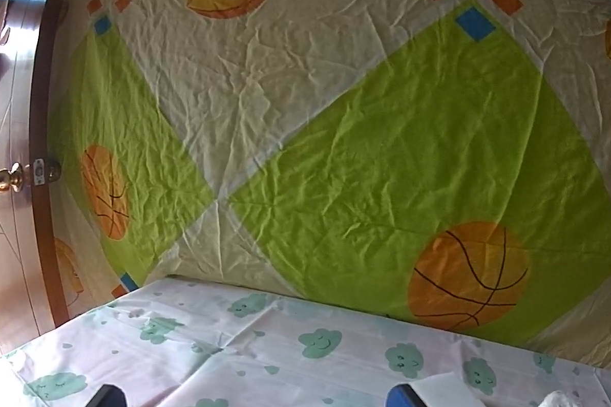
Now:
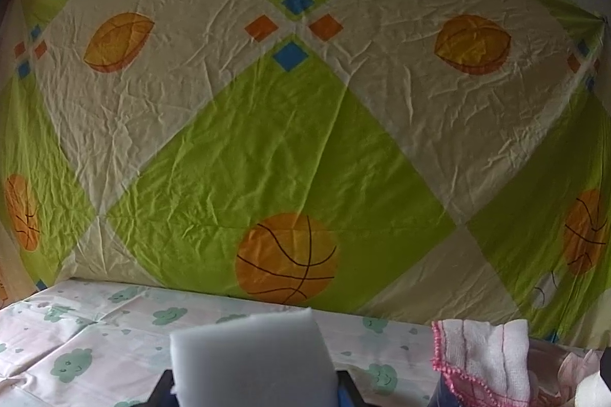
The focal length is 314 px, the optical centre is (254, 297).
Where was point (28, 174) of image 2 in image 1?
[113, 145]
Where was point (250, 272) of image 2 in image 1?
[426, 291]
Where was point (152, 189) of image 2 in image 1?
[301, 169]
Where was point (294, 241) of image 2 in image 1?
[485, 257]
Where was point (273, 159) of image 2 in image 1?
[470, 149]
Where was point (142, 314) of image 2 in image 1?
[283, 338]
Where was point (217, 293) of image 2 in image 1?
[376, 312]
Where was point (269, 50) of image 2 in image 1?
[449, 12]
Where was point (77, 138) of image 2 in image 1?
[184, 99]
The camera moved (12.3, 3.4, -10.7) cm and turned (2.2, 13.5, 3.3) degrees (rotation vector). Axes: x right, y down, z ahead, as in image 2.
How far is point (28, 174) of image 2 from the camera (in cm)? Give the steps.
In image 1: (113, 145)
Lens distortion: too large to triangulate
Estimated depth ≈ 47.9 cm
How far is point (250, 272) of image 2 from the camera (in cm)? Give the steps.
In image 1: (426, 291)
Lens distortion: too large to triangulate
Estimated depth ≈ 46.8 cm
